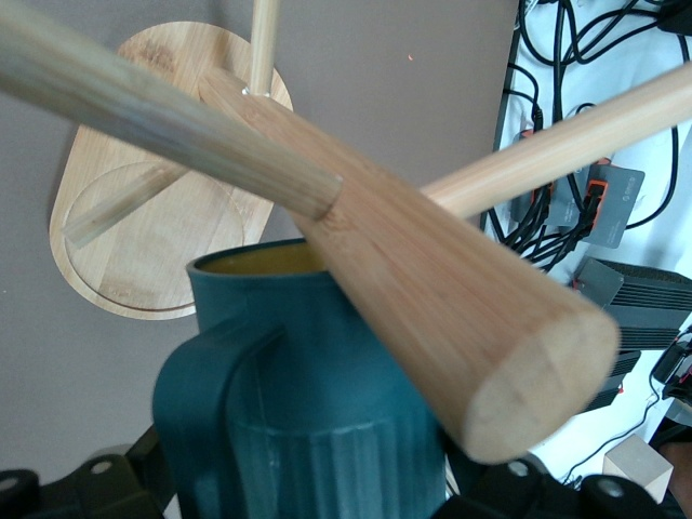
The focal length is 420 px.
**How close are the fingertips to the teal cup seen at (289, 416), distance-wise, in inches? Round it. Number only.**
3

